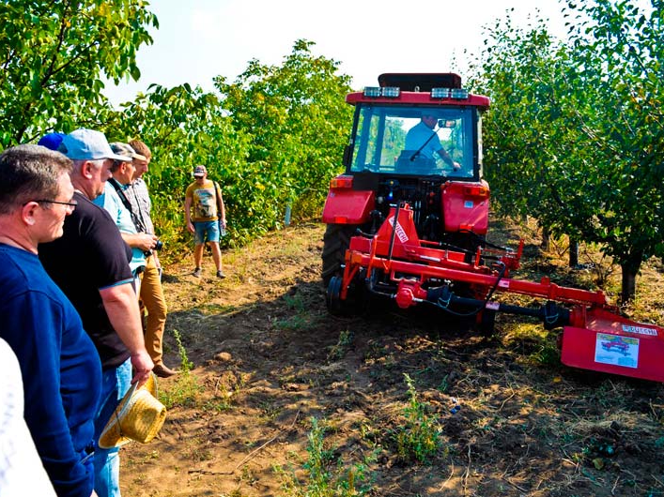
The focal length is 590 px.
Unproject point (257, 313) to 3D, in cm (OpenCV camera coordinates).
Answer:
(-74, 65, 580)

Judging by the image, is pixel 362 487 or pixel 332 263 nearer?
pixel 362 487

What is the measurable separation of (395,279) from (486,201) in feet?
4.33

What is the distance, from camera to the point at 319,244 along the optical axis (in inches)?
381

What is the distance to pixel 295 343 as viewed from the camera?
4.91 m

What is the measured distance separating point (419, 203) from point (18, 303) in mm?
4491

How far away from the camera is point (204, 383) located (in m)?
4.13

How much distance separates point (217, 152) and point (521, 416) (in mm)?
5698

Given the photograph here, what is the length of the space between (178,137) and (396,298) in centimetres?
276

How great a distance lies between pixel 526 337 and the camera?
5.03 meters

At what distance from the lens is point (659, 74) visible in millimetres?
4928

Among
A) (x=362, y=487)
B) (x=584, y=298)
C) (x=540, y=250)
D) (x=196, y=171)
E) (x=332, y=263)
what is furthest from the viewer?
(x=540, y=250)

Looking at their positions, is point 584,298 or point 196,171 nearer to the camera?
point 584,298

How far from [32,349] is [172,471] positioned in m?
1.97

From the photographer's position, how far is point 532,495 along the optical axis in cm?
286

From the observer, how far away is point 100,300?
6.93 feet

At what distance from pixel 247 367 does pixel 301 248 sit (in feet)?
15.6

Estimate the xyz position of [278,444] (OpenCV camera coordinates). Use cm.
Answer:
(-30, 111, 330)

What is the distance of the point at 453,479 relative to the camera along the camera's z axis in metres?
2.98

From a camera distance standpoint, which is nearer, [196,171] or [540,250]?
[196,171]

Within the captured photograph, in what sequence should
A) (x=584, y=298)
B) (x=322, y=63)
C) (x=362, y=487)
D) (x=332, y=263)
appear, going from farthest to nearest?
(x=322, y=63) > (x=332, y=263) > (x=584, y=298) > (x=362, y=487)

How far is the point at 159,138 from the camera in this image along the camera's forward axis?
5.38m

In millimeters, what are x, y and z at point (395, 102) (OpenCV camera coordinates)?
(608, -1393, 5590)
